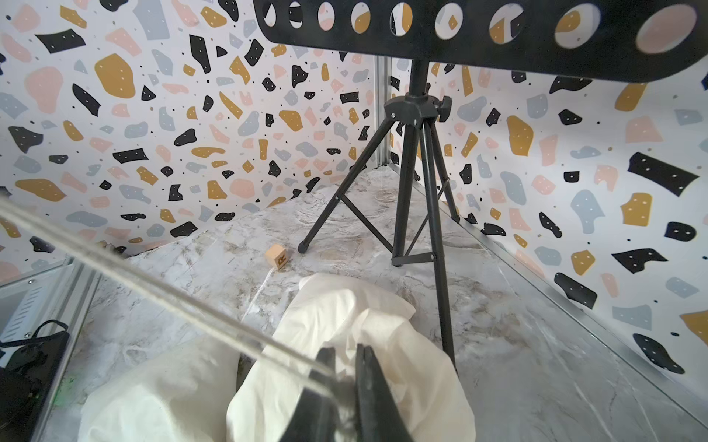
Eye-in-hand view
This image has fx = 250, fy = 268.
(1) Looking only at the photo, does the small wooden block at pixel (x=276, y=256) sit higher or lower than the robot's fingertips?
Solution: higher
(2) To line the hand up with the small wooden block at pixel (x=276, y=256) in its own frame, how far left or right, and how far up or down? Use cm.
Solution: left by 13.8 centimetres, then down by 17.6 centimetres
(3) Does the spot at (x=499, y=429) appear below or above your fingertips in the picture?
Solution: below
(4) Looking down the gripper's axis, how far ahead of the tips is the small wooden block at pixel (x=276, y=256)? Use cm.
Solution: about 32.1 centimetres
